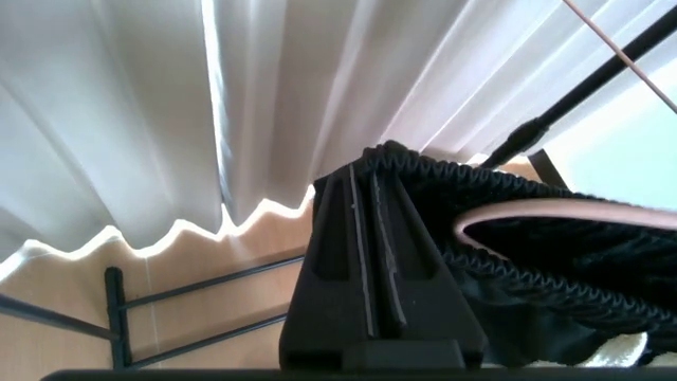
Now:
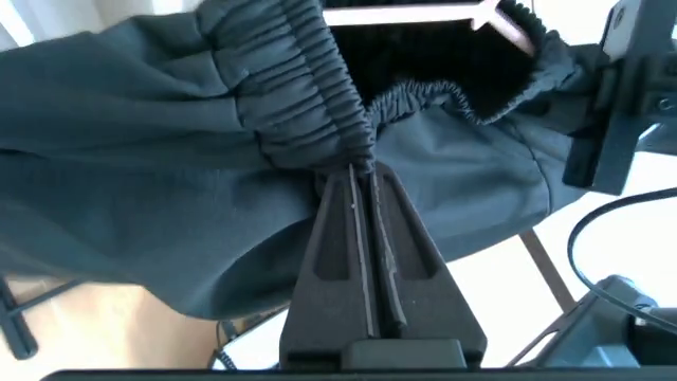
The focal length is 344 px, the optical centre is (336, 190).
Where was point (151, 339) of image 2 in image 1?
out of view
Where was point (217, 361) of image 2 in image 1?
out of view
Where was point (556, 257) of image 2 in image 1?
out of view
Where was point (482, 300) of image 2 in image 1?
out of view
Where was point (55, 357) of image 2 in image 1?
out of view
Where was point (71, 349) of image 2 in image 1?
out of view
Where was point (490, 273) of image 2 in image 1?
out of view
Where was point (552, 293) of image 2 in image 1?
out of view
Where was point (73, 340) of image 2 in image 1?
out of view
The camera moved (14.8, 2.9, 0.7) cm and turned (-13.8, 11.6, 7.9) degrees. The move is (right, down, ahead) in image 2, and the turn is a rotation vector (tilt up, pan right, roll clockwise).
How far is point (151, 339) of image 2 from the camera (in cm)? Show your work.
Same point in image 1: out of view, so can't triangulate
Depth by eye ≈ 99.2 cm
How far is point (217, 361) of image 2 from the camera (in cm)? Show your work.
Same point in image 1: out of view, so can't triangulate
Depth by eye ≈ 79.9 cm
